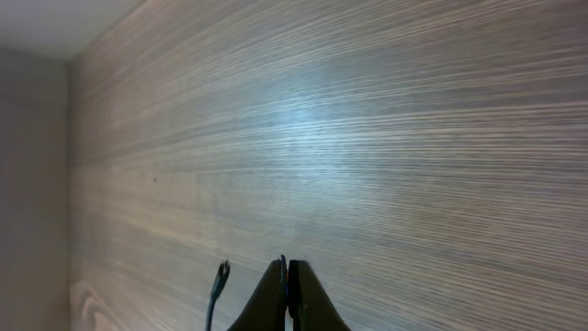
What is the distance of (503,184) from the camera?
179 mm

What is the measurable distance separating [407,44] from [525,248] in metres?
0.152

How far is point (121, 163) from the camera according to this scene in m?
0.552

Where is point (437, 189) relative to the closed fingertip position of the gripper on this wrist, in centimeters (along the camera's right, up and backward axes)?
(10.0, 1.8, -10.8)

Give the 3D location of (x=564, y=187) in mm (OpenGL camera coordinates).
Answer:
(149, -12, -161)

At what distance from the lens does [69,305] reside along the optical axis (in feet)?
2.596

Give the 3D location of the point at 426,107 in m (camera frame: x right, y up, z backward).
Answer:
(0.095, 0.040, -0.207)

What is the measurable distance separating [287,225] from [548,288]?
194mm

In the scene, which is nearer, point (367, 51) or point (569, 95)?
point (569, 95)

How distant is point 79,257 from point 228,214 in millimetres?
610

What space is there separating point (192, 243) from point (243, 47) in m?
0.258

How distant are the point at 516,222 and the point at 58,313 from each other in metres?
1.025

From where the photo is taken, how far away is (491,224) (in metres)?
0.183

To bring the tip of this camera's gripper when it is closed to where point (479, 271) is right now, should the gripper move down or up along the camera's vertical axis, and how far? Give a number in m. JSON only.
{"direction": "down", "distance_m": 0.033}

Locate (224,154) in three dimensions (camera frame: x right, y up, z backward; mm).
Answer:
(-79, 13, -353)

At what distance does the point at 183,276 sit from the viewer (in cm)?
41.5

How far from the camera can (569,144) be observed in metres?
0.160

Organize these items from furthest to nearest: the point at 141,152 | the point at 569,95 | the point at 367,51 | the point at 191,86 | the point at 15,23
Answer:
1. the point at 15,23
2. the point at 141,152
3. the point at 191,86
4. the point at 367,51
5. the point at 569,95

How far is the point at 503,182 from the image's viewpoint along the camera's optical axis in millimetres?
179

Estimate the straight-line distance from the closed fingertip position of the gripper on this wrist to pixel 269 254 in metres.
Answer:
0.220

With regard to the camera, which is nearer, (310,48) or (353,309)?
(353,309)

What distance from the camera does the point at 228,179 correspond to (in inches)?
13.72

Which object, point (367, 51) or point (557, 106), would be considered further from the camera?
point (367, 51)

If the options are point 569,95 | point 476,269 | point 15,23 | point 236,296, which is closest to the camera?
point 569,95

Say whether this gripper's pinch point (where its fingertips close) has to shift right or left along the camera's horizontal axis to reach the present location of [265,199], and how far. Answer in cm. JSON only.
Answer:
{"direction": "left", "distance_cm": 2.6}

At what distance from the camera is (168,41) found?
0.438m

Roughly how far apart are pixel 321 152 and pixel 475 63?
13.0 cm
